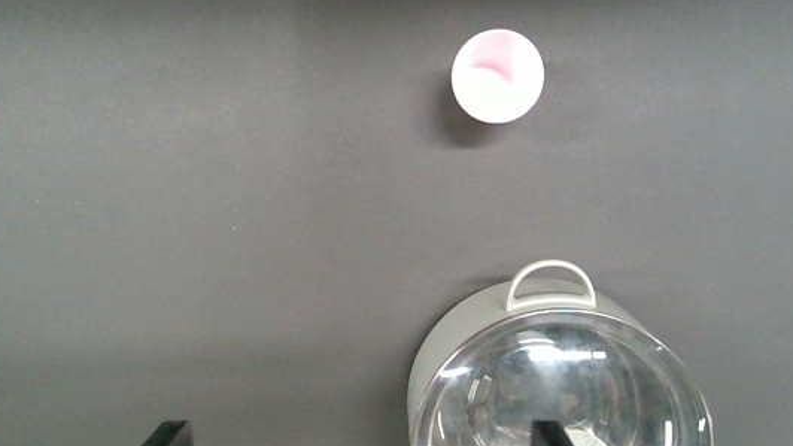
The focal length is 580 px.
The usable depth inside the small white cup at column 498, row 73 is 0.07 m.
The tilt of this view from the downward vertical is 4°.
